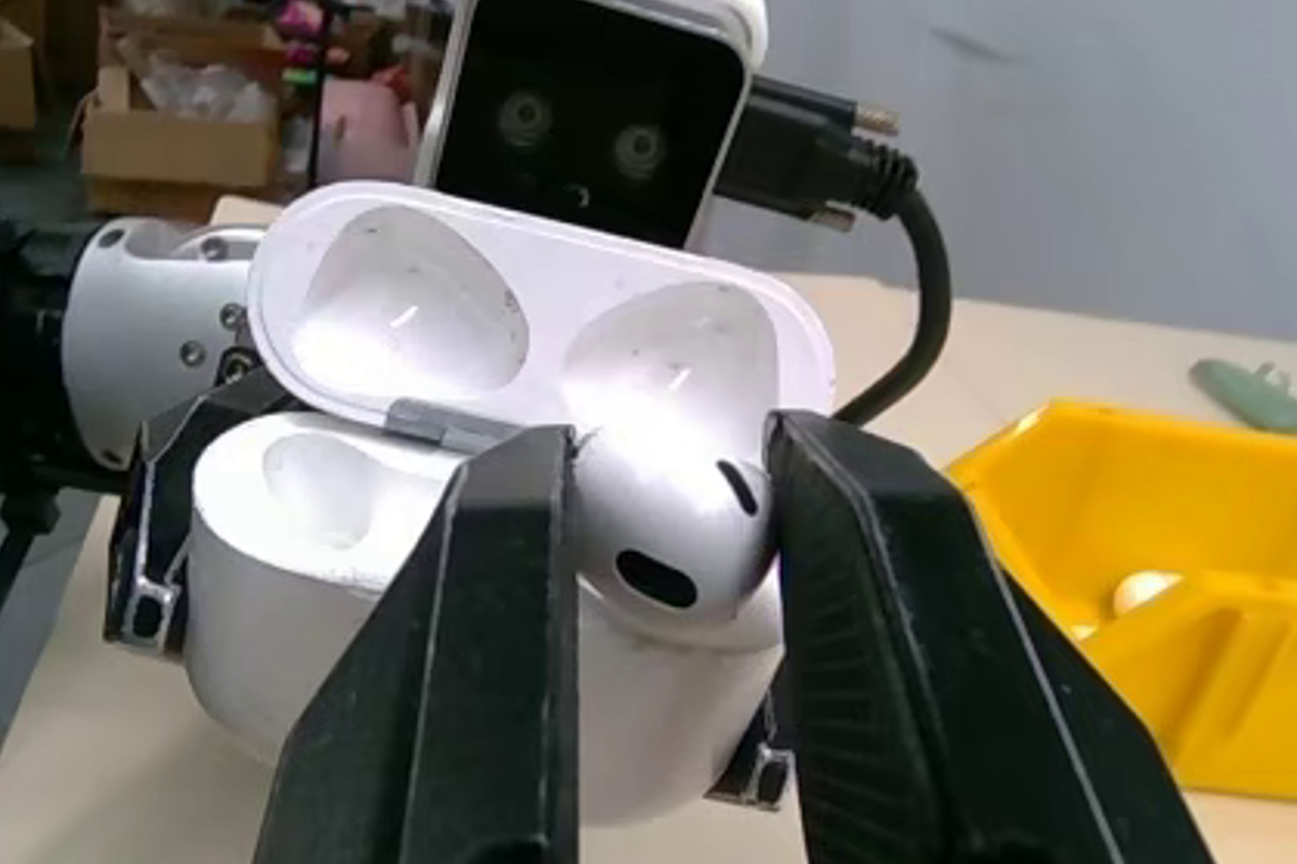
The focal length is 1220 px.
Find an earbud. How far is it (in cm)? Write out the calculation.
Location: (676, 531)
Edge pixels: (673, 438), (673, 620)
Span in pixels = 620 − 438 = 182 px
True span ≈ 1.5 cm
Distance from the camera = focal length × true span ÷ span in pixels = 1220 × 1.5 ÷ 182 = 10.1 cm
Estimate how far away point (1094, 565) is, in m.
0.475
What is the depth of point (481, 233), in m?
0.133
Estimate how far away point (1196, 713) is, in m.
0.361
